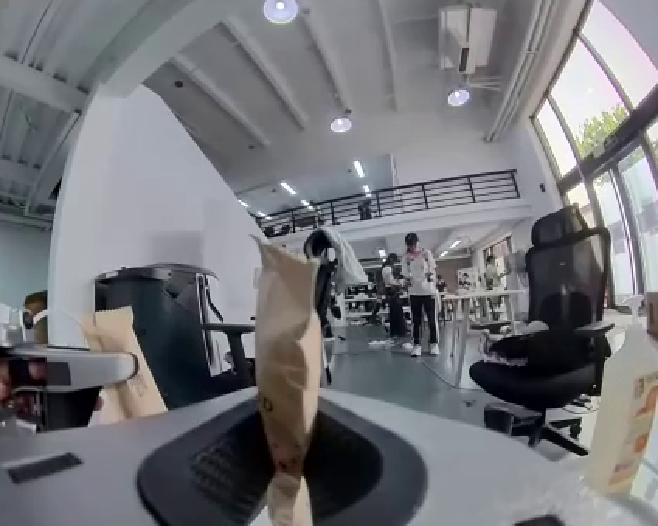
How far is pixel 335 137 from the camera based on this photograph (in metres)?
6.61

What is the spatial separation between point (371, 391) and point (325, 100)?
6.84m

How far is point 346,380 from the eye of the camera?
2230mm

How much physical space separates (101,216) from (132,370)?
4.918ft

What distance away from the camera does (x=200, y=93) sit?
4446mm

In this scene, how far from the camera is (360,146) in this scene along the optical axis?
6493 millimetres

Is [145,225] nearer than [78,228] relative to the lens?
No

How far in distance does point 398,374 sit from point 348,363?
2.457 ft

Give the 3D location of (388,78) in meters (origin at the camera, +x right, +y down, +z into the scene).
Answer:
(1.622, -4.528, 4.970)

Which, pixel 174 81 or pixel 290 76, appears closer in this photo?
pixel 174 81

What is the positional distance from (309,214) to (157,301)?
20.695 ft

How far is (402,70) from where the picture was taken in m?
4.63

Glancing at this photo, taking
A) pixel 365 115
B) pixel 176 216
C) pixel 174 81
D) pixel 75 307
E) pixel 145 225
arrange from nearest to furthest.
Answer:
pixel 75 307, pixel 145 225, pixel 176 216, pixel 174 81, pixel 365 115

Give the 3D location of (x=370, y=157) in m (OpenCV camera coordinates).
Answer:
(1.252, -3.061, 6.570)

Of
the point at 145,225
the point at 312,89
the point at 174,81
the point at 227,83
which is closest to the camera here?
the point at 145,225

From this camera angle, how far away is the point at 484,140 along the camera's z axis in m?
5.18

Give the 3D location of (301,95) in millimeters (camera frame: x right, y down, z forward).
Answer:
(-592, -4567, 5578)

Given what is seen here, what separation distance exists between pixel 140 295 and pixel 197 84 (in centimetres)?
584.5

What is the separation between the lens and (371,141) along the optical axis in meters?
6.35

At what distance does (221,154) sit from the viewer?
21.352ft

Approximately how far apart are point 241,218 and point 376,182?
519.2cm

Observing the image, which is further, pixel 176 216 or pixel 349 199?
pixel 349 199

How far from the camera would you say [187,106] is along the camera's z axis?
4572mm
